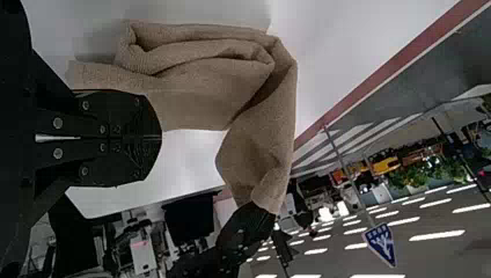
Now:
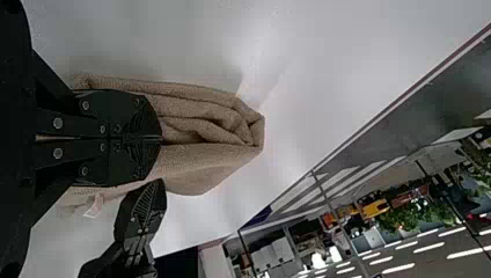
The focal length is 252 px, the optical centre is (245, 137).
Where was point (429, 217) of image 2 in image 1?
[439, 174]
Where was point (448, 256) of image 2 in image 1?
[454, 211]
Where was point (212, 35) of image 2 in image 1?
out of view
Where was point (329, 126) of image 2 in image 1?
[351, 61]
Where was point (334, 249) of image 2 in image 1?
[341, 204]
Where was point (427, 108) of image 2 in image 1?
[451, 61]
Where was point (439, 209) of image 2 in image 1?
[450, 167]
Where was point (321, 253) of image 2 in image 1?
[329, 207]
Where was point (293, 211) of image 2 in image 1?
[304, 167]
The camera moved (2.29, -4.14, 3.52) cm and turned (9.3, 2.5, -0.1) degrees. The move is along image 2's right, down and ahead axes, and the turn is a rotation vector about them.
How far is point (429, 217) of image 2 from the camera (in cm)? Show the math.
Same point in image 1: (439, 174)
Lens distortion: small
Corrected for the turn = (439, 174) rotated by (-9.3, -2.5, 0.1) degrees = (429, 216)
Disparity in y = 216 - 217 = -1 px, too small to triangulate
Depth by eye ≈ 857.7 cm
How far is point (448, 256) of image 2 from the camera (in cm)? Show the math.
Same point in image 1: (454, 211)
Lens distortion: small
Corrected for the turn = (454, 211) rotated by (-9.3, -2.5, 0.1) degrees = (448, 255)
Disparity in y = 255 - 256 = -1 px, too small to triangulate
Depth by eye ≈ 654.2 cm
